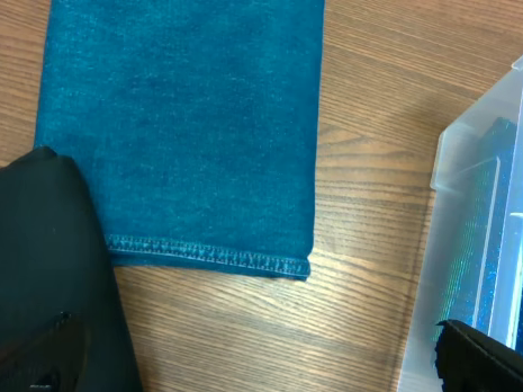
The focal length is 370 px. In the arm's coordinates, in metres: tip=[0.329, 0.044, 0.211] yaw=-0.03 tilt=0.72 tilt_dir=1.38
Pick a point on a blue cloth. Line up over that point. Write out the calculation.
Blue cloth: pixel (180, 100)
Spot straight below the gripper: (221, 307)
Error right in the image: about -0.041 m
Error up in the image: about 0.157 m
Image right, in the arm's axes = (cos(yaw), sin(yaw)) = (cos(-0.03), sin(-0.03)) = (1.000, -0.030)
Image up, in the arm's axes = (-sin(yaw), cos(yaw)) = (0.030, 1.000)
Move = error right * image right + error up * image up = -0.041 * (1.000, -0.030) + 0.157 * (0.030, 1.000) = (-0.036, 0.158) m
Goal = tip + move = (0.329, 0.044) + (-0.036, 0.158) = (0.293, 0.202) m
Length of the move = sqrt((-0.036)^2 + 0.158^2) = 0.162 m
Lined up already (within 0.02 m)? 0.162 >= 0.02, so no
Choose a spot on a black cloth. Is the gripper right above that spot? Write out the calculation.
Black cloth: pixel (7, 265)
Spot straight below the gripper: (221, 307)
Error right in the image: about -0.140 m
Error up in the image: about 0.027 m
Image right, in the arm's axes = (cos(yaw), sin(yaw)) = (cos(-0.03), sin(-0.03)) = (1.000, -0.030)
Image up, in the arm's axes = (-sin(yaw), cos(yaw)) = (0.030, 1.000)
Move = error right * image right + error up * image up = -0.140 * (1.000, -0.030) + 0.027 * (0.030, 1.000) = (-0.139, 0.031) m
Goal = tip + move = (0.329, 0.044) + (-0.139, 0.031) = (0.190, 0.075) m
Length of the move = sqrt((-0.139)^2 + 0.031^2) = 0.142 m
Lined up (within 0.02 m)? 0.142 >= 0.02, so no
